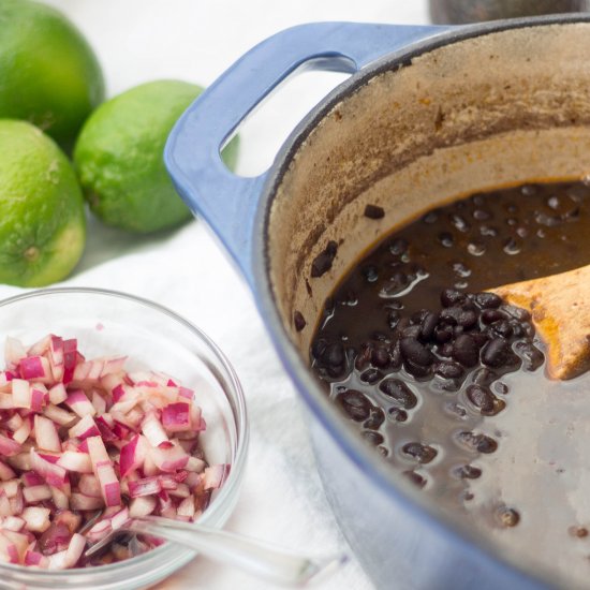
Taking depth into account, the black bean at (399, 393) and the green lime at (134, 158) are 15.3 cm apart.
Taking depth into account, the pot side handle at (241, 100) and the surface at (310, 134) are 2.4 cm apart.
Taking depth into account, the surface at (137, 175) and the surface at (271, 301) are 17.8 cm apart.
Along the camera's viewing axis, the surface at (271, 301) is 36.4 cm out.
